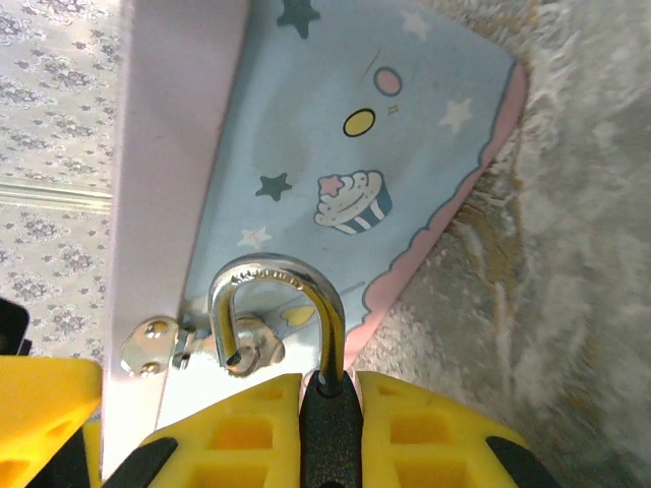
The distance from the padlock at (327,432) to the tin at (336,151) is 5 cm.
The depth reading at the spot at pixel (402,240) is 10 cm.
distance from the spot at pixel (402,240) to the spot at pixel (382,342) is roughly 4 cm
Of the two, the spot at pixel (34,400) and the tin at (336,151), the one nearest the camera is the tin at (336,151).
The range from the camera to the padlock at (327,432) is 7 cm.
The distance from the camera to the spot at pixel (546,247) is 8 cm.
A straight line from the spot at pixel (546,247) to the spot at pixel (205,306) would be 8 cm long.
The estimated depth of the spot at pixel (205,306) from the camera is 10 cm.
